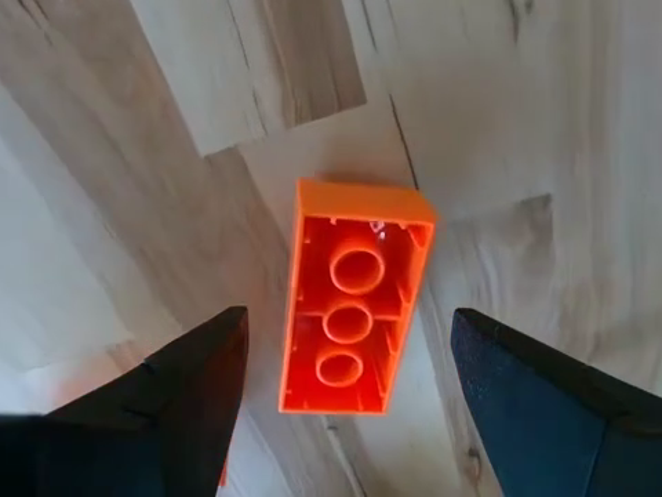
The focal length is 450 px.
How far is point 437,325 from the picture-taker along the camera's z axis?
0.483ft

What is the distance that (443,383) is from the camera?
0.527 ft

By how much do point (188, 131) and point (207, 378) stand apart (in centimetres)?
6.4

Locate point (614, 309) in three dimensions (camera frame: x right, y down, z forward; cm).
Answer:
(9.5, 2.1, 15.1)

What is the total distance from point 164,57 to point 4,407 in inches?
5.19

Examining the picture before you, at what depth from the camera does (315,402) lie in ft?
0.421

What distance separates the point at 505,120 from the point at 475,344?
6.0 centimetres

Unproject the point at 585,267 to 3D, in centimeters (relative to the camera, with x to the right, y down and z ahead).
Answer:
(8.0, 0.6, 14.2)

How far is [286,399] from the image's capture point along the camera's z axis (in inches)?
4.98

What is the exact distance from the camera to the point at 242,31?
10.1cm

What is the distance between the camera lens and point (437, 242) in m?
0.132

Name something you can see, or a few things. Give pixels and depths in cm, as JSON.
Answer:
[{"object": "orange-red oblong block", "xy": [348, 311], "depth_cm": 11.9}]

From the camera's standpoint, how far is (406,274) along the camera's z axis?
0.370 feet

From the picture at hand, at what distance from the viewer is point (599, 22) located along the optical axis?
10.7 centimetres

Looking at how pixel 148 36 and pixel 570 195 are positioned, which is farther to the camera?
pixel 570 195

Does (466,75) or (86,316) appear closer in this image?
(466,75)

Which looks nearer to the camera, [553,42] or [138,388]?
[138,388]

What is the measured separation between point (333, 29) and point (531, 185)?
0.225 ft
